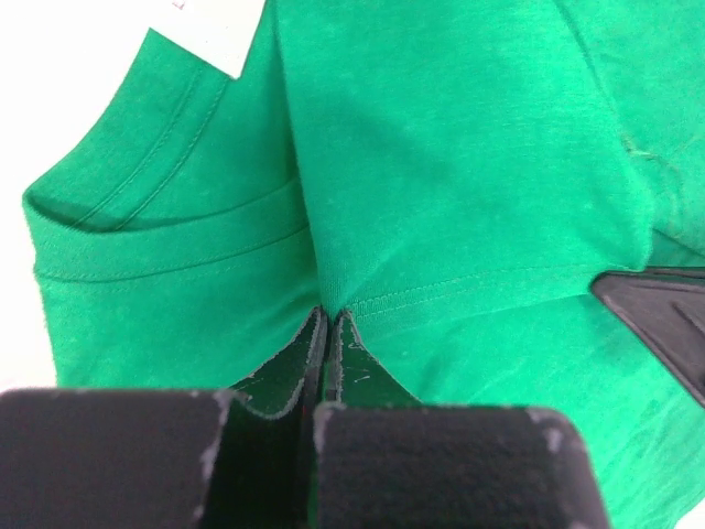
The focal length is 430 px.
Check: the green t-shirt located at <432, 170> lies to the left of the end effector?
No
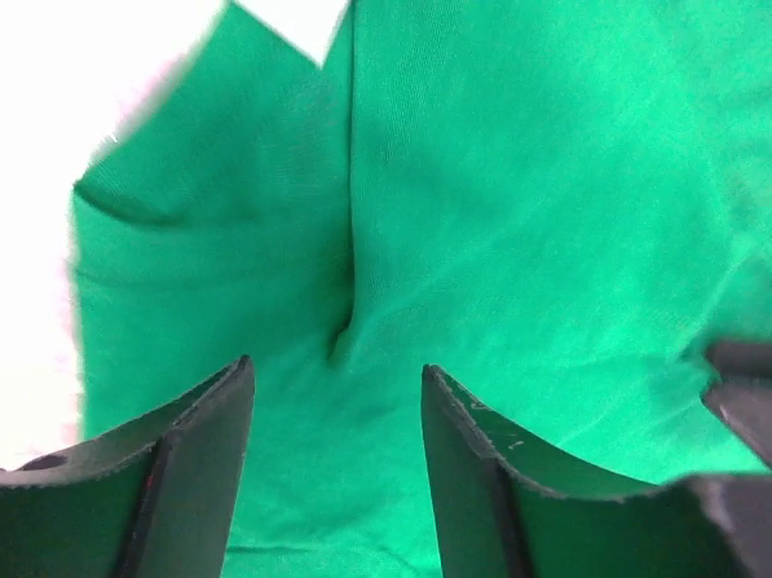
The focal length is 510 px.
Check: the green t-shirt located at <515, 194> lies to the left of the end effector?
No
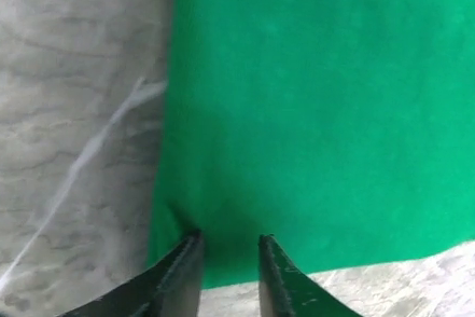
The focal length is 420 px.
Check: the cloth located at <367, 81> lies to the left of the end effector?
No
